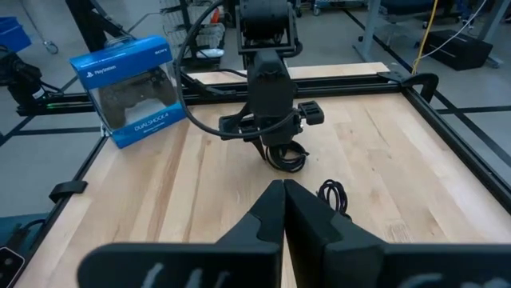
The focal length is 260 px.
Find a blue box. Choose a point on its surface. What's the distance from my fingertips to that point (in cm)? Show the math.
Where the fingertips would meet: pixel (280, 189), depth ≈ 10.9 cm
Blue box: pixel (123, 74), depth ≈ 47.7 cm
Forward = object depth - fingertip depth = 47.7 - 10.9 = 36.8 cm
Right of the fingertips ≈ -25.8 cm
Down from the fingertips ≈ -14.9 cm
Straight-line distance = √(forward² + right² + down²) = √(36.8² + (-25.8)² + (-14.9)²) = 47.3 cm
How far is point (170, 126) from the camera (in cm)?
60.0
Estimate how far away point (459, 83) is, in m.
2.20
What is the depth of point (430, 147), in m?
0.50
